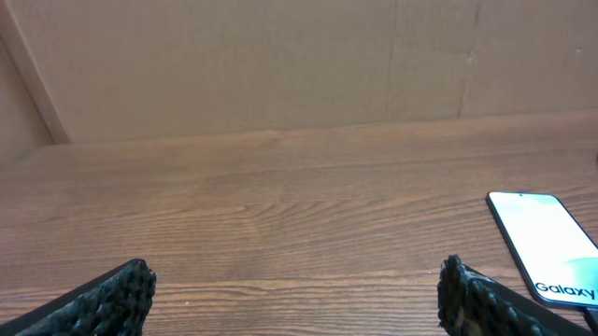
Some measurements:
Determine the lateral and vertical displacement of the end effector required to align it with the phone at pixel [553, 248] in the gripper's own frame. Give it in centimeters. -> The in-plane displacement from the gripper axis to the phone at pixel [553, 248] amounts to 24.2 centimeters to the right and 12.3 centimeters down.
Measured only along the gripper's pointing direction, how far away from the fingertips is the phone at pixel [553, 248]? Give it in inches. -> Approximately 6.0 inches.
